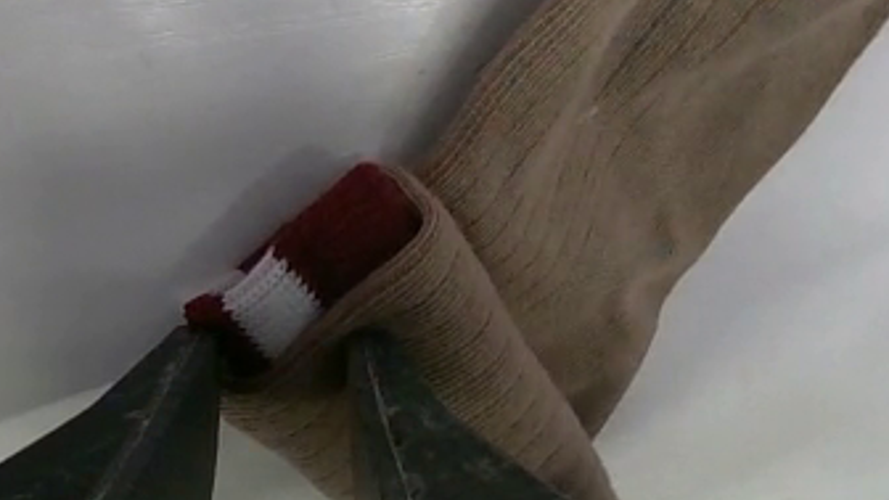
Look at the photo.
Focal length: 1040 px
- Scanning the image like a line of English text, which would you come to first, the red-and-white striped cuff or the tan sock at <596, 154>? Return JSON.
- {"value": "the red-and-white striped cuff"}
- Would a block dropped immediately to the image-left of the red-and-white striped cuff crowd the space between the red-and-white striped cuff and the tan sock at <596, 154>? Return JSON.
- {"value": "no"}
